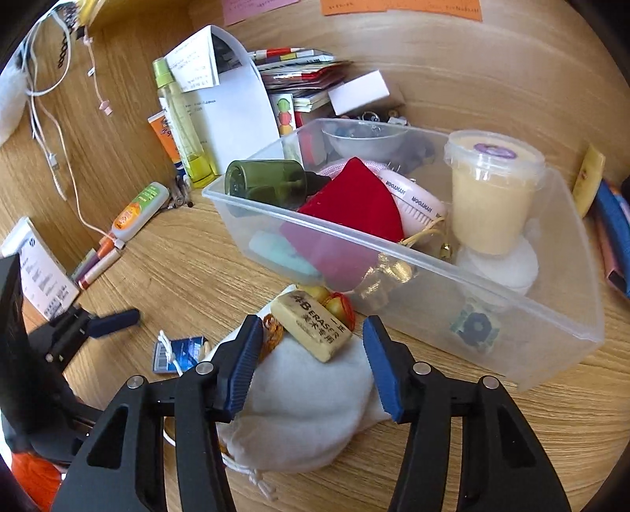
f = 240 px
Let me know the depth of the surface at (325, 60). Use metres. That's 0.209 m.
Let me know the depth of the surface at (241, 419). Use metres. That's 0.088 m.
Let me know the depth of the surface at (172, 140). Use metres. That's 0.322 m.
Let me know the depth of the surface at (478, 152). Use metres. That's 0.098 m.
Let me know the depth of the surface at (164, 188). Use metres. That's 0.312 m.
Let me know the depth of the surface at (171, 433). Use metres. That's 0.115 m.
